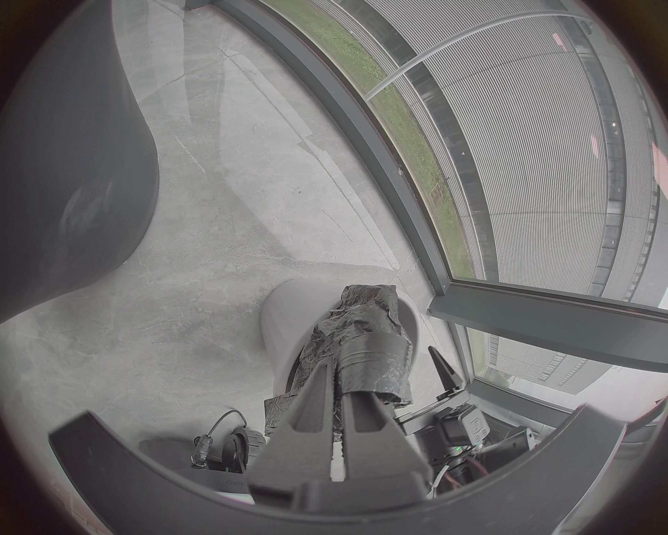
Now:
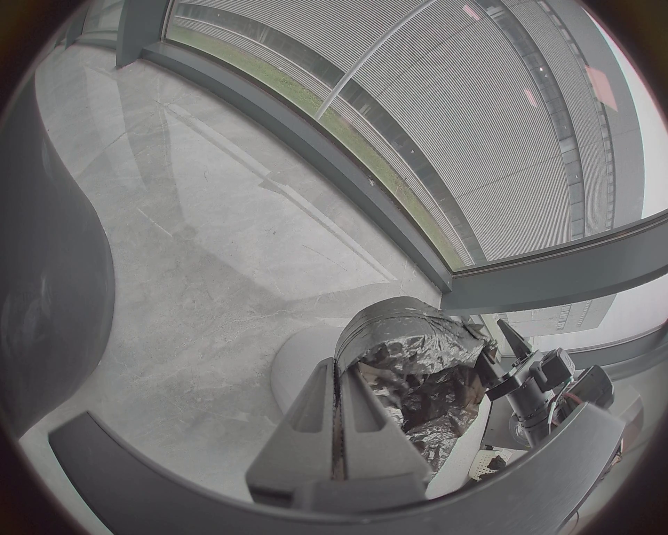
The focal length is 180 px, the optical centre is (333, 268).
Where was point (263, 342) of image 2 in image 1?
[266, 278]
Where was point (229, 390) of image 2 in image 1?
[226, 309]
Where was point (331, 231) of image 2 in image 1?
[349, 204]
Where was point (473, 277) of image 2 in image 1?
[472, 291]
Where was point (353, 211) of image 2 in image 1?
[375, 192]
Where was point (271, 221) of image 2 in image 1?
[300, 181]
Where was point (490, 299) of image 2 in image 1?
[476, 315]
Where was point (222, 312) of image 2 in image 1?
[240, 245]
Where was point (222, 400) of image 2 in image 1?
[218, 314]
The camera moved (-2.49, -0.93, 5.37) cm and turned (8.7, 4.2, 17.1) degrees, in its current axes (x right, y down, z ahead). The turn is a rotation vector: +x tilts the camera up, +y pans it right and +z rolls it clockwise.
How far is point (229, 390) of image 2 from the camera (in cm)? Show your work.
Same point in image 1: (226, 309)
Lens distortion: too large to triangulate
Depth by eye ≈ 23.1 cm
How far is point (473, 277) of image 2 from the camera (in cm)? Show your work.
Same point in image 1: (472, 291)
Lens distortion: too large to triangulate
Depth by eye ≈ 57.7 cm
